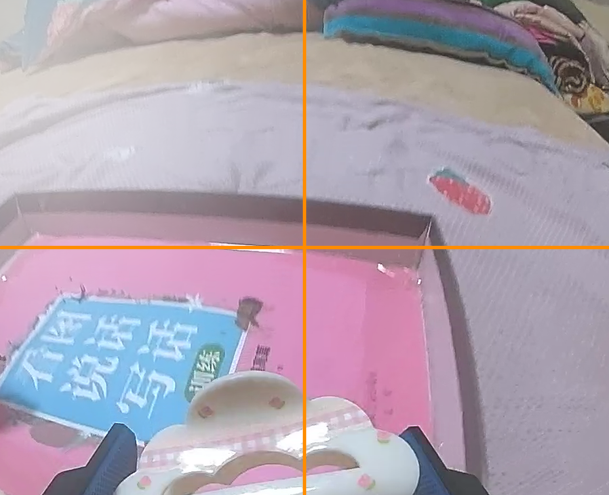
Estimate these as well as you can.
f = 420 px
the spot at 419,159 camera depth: 14.9 in.
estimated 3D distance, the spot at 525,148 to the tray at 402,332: 14.5 in.
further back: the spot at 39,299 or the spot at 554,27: The spot at 554,27.
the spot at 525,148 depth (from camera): 17.8 in.
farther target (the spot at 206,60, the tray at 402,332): The spot at 206,60.
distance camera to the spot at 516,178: 14.6 in.
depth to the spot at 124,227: 10.6 in.
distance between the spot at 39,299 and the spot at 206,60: 27.2 in.
